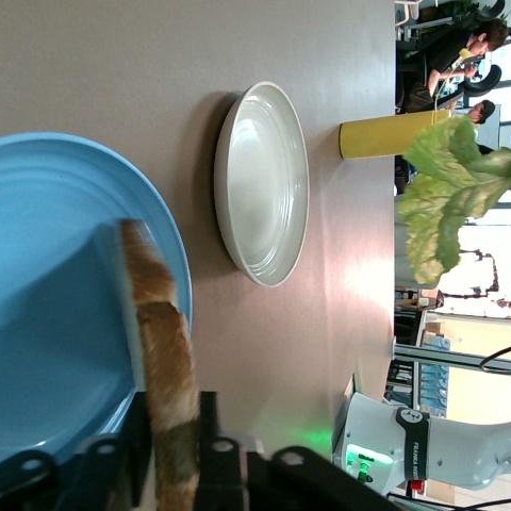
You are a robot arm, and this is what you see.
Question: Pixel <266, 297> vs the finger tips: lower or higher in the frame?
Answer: Higher

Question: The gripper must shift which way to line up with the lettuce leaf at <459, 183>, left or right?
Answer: Right

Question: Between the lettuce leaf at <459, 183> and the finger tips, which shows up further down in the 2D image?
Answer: The finger tips

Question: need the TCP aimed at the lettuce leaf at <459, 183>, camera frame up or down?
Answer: Up

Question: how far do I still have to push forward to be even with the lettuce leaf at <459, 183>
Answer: About 14.8 centimetres

